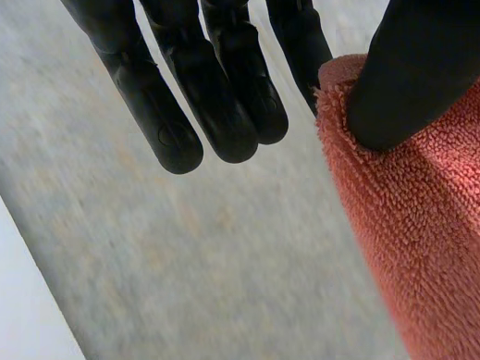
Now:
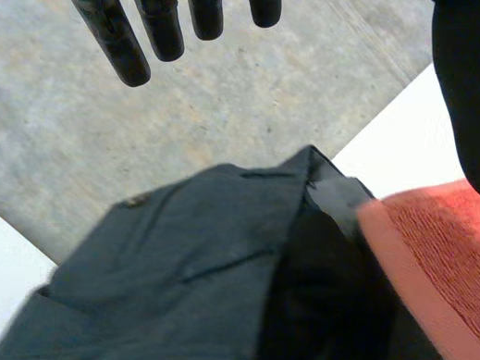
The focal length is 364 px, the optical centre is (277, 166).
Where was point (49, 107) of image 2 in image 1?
[164, 298]
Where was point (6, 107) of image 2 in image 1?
[132, 292]
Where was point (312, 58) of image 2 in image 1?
[371, 299]
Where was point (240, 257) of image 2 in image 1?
out of view
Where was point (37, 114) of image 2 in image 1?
[153, 301]
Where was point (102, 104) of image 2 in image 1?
[204, 304]
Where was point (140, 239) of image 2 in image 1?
out of view
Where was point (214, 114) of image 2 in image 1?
[287, 329]
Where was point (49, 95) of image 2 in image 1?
[167, 289]
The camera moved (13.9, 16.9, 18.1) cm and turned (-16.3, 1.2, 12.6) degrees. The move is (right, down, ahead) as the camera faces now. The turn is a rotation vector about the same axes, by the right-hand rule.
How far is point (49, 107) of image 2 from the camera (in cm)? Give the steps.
In image 1: (164, 298)
Lens distortion: small
Corrected for the turn = (164, 298) rotated by (16.3, -1.2, -12.6) degrees = (182, 211)
Disparity in x = 182 − 49 = 133 px
Pixels from centre = 182 − 277 = -95 px
Depth = (focal length × move right − pixels from centre × move ahead) / disparity = (364 × 13.9 − (-95) × 18.1) / 133 = (5059.6 − (-1719.5)) / 133 = 6779.1 / 133 = 51.0 cm
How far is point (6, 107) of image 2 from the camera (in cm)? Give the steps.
In image 1: (132, 292)
Lens distortion: small
Corrected for the turn = (132, 292) rotated by (16.3, -1.2, -12.6) degrees = (151, 212)
Disparity in x = 151 − 6 = 145 px
Pixels from centre = 151 − 277 = -126 px
Depth = (focal length × move right − pixels from centre × move ahead) / disparity = (364 × 13.9 − (-126) × 18.1) / 145 = (5059.6 − (-2280.6)) / 145 = 7340.2 / 145 = 50.6 cm
